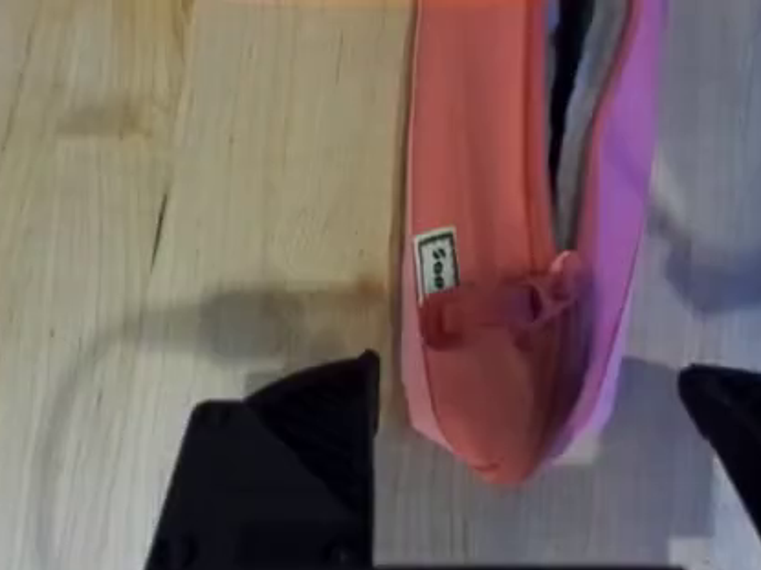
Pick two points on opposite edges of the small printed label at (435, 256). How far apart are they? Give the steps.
Physical size ≈ 1.9 cm
Edges: (433, 231), (439, 291)
Size in pixels = √((439 − 433)² + (291 − 231)²) = 60 px
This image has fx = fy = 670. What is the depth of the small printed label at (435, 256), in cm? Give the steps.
Distance from the camera = focal length × physical size / size in pixels = 670 × 1.9 / 60 = 21.2 cm
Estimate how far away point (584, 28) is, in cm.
17.7
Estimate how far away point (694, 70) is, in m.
0.276
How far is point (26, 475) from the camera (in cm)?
25.1
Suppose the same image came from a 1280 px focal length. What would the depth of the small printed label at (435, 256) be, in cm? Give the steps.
Distance from the camera = focal length × physical size / size in pixels = 1280 × 1.9 / 60 = 40.5 cm
